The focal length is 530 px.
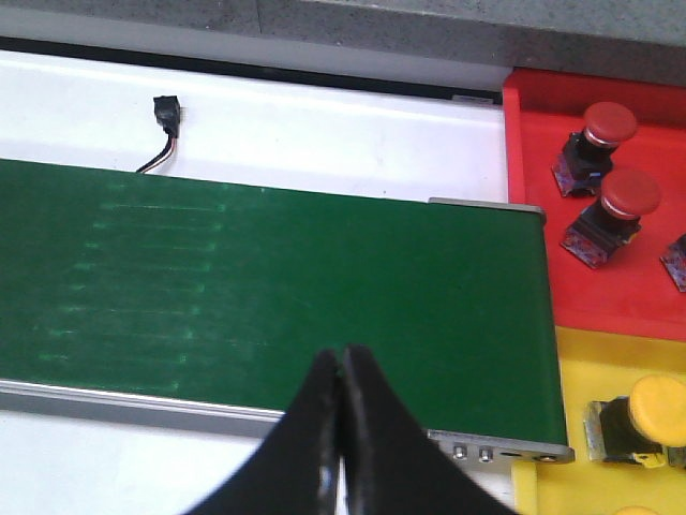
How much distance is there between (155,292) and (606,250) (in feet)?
1.027

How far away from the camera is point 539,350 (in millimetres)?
305

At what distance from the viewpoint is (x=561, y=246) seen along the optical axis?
1.374ft

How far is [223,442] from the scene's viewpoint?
0.340 meters

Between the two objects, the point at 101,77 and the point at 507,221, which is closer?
the point at 507,221

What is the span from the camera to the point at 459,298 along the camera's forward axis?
0.320 metres

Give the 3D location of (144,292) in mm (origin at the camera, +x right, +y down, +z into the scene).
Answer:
(-116, 28, 316)

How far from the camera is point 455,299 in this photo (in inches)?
12.57

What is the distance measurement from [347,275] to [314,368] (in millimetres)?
224

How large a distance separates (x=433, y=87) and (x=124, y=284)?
339mm

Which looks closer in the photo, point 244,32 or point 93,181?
point 93,181

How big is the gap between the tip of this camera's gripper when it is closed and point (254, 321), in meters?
0.199

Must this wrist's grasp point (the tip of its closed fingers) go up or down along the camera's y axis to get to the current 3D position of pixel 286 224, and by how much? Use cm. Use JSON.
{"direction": "up", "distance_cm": 4.5}

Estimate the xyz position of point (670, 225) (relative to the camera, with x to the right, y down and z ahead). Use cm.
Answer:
(26.8, -1.6, 43.1)

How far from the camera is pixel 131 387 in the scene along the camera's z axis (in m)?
0.287

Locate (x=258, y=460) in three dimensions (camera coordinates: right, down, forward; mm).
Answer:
(-11, 29, 73)

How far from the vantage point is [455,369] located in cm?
29.7

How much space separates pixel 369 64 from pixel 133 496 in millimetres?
392

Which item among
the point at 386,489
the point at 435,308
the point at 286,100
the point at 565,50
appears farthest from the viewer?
the point at 286,100

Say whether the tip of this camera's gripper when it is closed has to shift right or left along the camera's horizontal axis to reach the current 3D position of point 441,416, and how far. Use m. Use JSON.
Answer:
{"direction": "right", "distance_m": 0.052}

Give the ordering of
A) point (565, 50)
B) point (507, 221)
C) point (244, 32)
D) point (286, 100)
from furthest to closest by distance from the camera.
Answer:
point (286, 100) → point (244, 32) → point (565, 50) → point (507, 221)

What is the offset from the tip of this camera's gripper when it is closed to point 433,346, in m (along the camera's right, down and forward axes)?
(0.051, 0.026, 0.187)

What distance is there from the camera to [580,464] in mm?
335

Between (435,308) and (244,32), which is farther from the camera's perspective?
(244,32)

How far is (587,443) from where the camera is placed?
33.9cm

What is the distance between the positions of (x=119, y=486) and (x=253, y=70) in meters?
0.374

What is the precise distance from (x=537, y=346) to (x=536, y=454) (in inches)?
2.33
